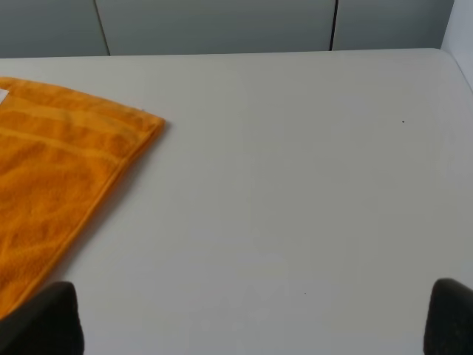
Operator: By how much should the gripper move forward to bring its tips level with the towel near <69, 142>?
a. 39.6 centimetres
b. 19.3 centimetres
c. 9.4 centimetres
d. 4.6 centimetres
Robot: a
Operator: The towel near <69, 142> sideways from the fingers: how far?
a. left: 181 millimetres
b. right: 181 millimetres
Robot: a
